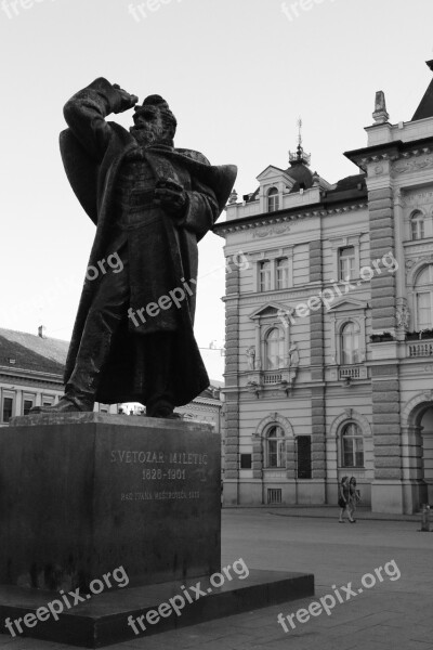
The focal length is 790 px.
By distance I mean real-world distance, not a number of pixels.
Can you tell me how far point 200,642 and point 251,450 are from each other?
109 feet

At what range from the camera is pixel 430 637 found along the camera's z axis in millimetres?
5637

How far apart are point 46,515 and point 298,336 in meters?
31.9

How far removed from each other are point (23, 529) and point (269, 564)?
5.68m

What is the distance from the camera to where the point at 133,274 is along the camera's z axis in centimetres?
682

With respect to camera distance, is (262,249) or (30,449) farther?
(262,249)

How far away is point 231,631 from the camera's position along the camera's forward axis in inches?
214

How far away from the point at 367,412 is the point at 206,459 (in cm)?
2888

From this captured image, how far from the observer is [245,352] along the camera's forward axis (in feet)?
127

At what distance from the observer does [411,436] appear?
30.5 m

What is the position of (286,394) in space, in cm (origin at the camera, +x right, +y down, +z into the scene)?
(329, 329, 3725)

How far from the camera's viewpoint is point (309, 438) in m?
36.2

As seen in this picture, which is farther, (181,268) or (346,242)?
(346,242)

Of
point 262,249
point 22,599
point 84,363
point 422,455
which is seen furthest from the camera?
point 262,249

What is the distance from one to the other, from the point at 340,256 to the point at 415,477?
37.4 ft

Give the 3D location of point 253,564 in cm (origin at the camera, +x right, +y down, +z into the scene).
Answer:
(50, 323, 1065)

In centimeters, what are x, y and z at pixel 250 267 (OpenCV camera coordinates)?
(169, -288, 3928)

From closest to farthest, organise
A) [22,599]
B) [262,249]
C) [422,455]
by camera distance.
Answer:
[22,599] < [422,455] < [262,249]

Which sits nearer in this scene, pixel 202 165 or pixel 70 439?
pixel 70 439

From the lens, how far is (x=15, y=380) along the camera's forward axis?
196 feet

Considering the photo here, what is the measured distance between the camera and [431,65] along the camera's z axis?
34.4 meters

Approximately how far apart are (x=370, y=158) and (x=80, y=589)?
95.3 ft

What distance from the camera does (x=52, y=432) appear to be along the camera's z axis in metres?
5.90
